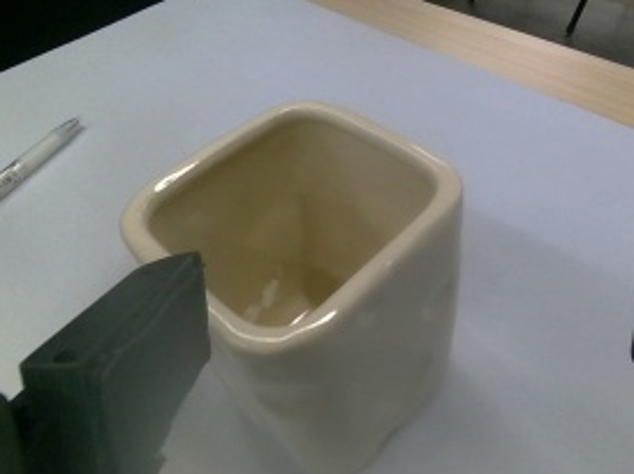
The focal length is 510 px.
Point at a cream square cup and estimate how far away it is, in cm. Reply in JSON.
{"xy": [311, 202], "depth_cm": 20.1}
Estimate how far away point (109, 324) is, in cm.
6.8
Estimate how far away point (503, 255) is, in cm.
26.0
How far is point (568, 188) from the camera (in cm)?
28.7
